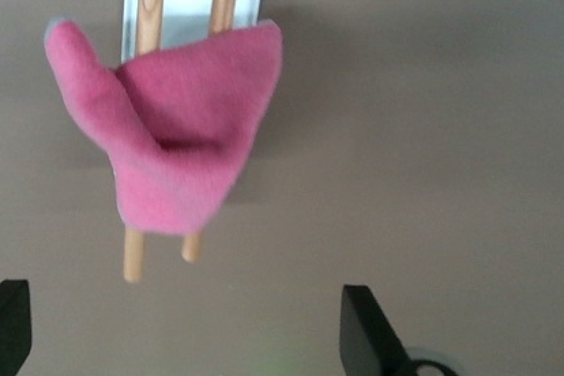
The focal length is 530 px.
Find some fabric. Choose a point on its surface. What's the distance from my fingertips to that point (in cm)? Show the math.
Where the fingertips would meet: pixel (186, 314), depth ≈ 16.4 cm
Fabric: pixel (175, 116), depth ≈ 29.8 cm
Forward = object depth - fingertip depth = 29.8 - 16.4 = 13.4 cm
Right of the fingertips ≈ -1.5 cm
Down from the fingertips ≈ -6.1 cm
Straight-line distance = √(forward² + right² + down²) = √(13.4² + (-1.5)² + (-6.1)²) = 14.8 cm
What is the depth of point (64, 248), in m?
0.537
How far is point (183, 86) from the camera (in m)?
0.301
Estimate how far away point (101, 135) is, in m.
0.282
